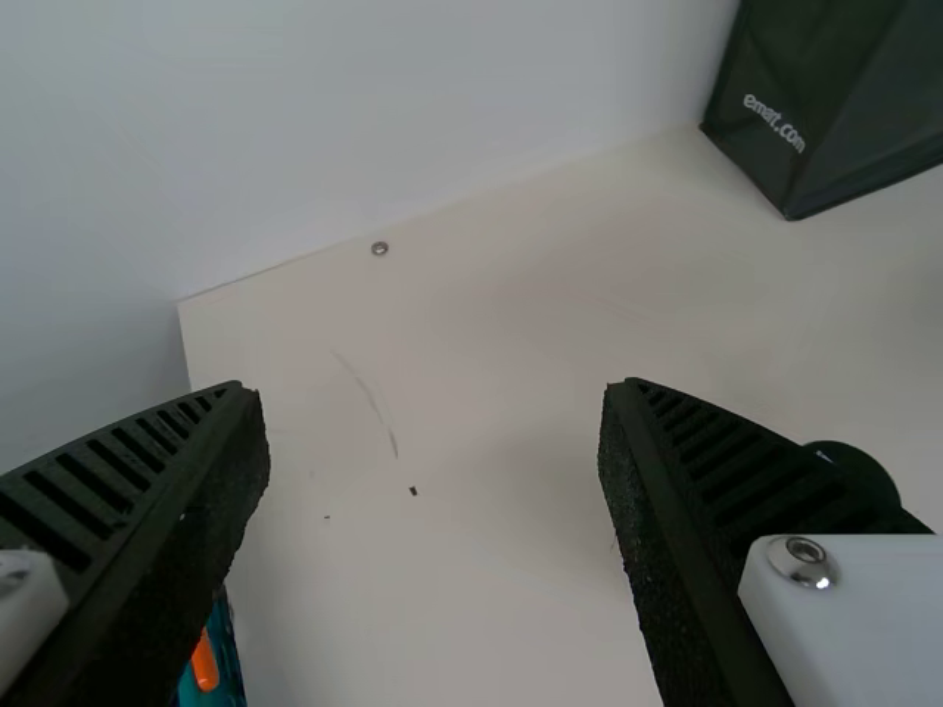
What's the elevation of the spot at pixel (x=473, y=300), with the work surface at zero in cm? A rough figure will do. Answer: 0 centimeters
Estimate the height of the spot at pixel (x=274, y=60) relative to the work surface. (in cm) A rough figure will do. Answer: 17 centimeters
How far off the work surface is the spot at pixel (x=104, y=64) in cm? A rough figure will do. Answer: 19 centimeters
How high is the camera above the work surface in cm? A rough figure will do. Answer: 37 centimeters
